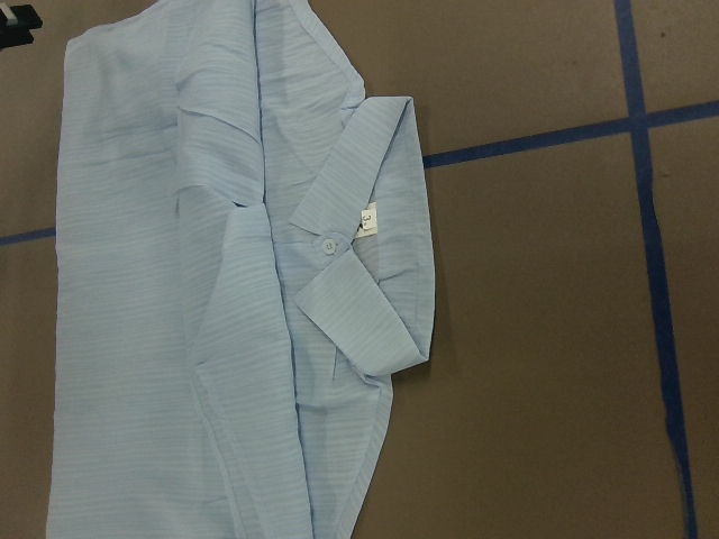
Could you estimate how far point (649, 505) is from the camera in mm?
294

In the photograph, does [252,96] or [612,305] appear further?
[252,96]

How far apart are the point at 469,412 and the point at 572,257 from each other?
0.121m

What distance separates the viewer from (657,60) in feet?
1.104

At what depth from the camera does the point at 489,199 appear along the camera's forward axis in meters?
0.363

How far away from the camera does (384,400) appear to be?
1.202ft

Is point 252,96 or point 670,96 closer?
point 670,96

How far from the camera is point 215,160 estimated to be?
442mm

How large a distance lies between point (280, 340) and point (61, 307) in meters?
0.260

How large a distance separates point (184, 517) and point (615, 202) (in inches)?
15.62

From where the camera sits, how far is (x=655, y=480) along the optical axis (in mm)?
296

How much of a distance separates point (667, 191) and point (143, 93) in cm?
47.8

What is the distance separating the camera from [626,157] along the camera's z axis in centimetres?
33.3

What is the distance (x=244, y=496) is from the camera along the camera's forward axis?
1.299 ft

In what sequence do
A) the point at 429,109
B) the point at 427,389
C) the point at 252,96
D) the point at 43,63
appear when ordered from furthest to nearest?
the point at 43,63 > the point at 252,96 > the point at 429,109 > the point at 427,389

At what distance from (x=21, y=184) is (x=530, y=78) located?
0.546 metres

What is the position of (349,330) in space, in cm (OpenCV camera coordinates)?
(-0.8, 4.7, 38.4)

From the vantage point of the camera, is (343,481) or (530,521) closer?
(530,521)

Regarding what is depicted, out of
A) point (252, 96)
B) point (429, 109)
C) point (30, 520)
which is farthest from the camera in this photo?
point (30, 520)

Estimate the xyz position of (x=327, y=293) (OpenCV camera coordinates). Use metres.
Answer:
(-0.026, 0.020, 0.401)

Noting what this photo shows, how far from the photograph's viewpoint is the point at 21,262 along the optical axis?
0.555 meters

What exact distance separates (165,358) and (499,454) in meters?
0.289

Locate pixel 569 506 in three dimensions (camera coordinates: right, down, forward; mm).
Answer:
(125, 144, 311)
